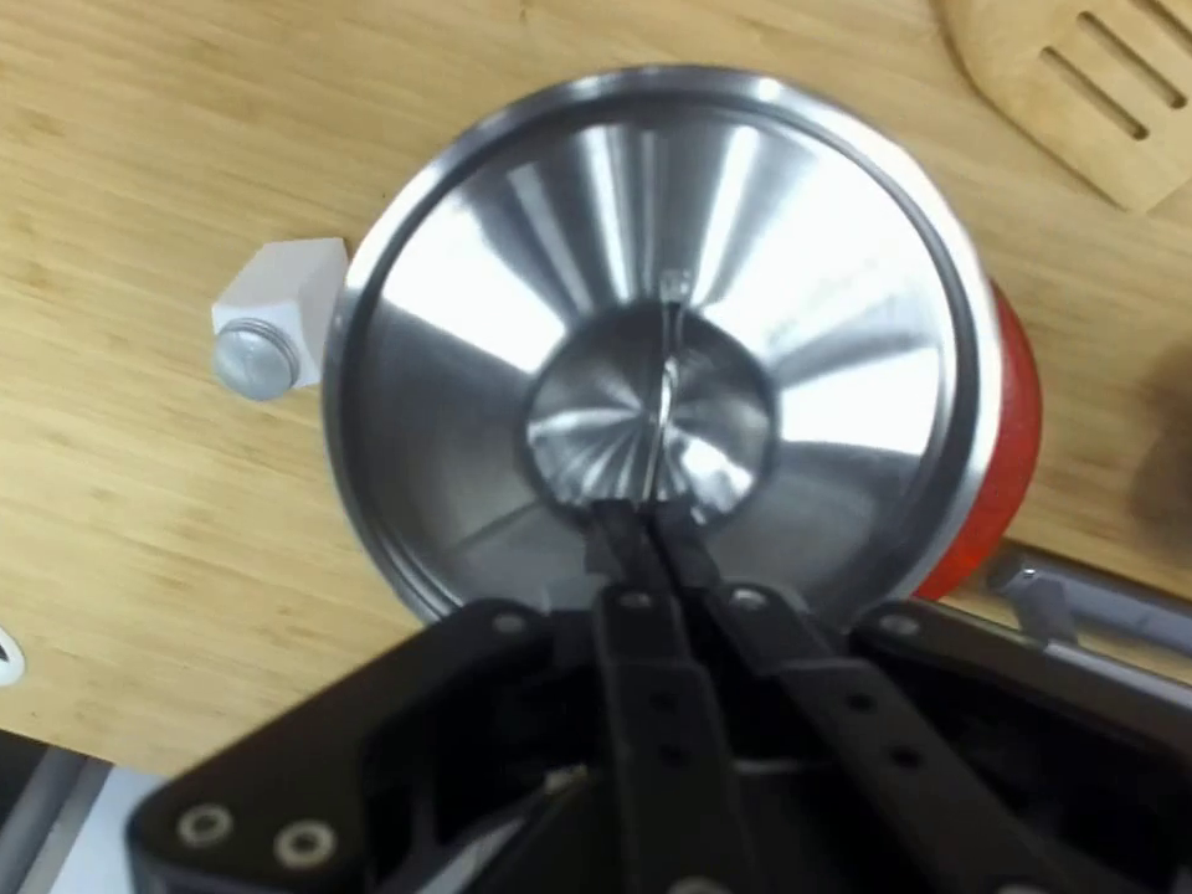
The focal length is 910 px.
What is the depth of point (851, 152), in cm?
16.6
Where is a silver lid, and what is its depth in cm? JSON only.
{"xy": [252, 355], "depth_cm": 32.9}
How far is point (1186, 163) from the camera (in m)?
0.288
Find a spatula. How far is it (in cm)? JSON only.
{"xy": [1130, 78], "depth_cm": 27.7}
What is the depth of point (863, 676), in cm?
10.2
